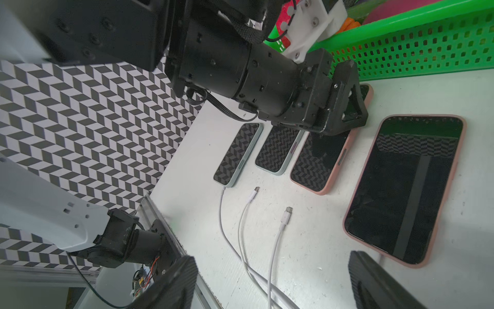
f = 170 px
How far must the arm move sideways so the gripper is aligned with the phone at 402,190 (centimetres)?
Probably 14.2 cm right.
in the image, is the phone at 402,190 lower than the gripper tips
No.
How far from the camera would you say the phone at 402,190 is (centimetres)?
17.1 cm.
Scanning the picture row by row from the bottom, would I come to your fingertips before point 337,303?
No.
